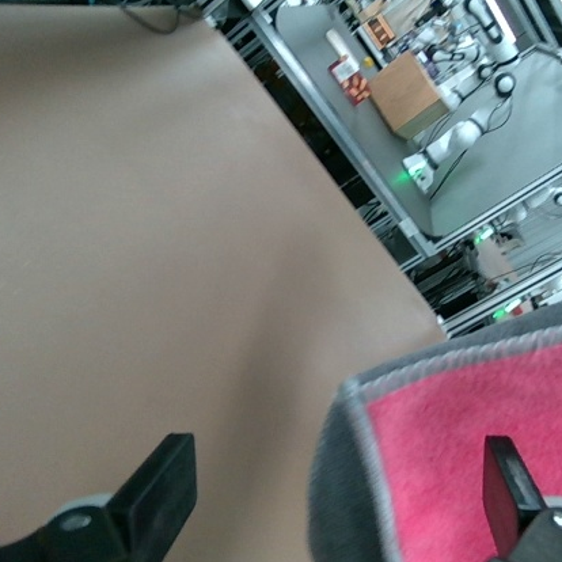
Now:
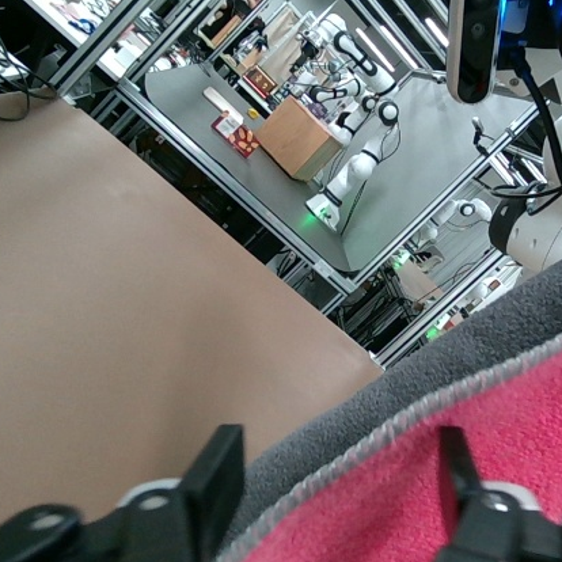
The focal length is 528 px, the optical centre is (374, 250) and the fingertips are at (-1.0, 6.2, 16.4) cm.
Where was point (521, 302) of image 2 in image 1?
out of view
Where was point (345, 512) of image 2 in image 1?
[471, 406]
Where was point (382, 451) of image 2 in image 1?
[525, 356]
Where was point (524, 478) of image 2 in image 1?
out of view
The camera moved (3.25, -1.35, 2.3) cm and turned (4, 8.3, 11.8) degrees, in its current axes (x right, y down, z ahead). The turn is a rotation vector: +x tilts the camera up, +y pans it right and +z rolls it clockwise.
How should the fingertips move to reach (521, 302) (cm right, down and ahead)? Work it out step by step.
Same point in image 1: out of view, so can't triangulate
Depth by eye ~ 18.0 cm
Right of the camera = (x - centre x) * depth / focal length = (521 - 374) * 18.0 / 528 = 5.0 cm
Down from the camera = (y - centre y) * depth / focal length = (302 - 250) * 18.0 / 528 = 1.8 cm
Offset = (right, down, depth) - fingertips = (5.0, 1.8, 18.0) - (-1.0, 6.2, 16.4) = (6.0, -4.4, 1.6) cm
If I closed now, would that point be between the fingertips? no
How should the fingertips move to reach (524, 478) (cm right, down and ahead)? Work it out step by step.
Same point in image 1: out of view, so can't triangulate
Depth by eye ~ 16.1 cm
Right of the camera = (x - centre x) * depth / focal length = (524 - 374) * 16.1 / 528 = 4.6 cm
Down from the camera = (y - centre y) * depth / focal length = (478 - 250) * 16.1 / 528 = 7.0 cm
Offset = (right, down, depth) - fingertips = (4.6, 7.0, 16.1) - (-1.0, 6.2, 16.4) = (5.6, 0.8, -0.3) cm
If I closed now, would that point be between the fingertips? no
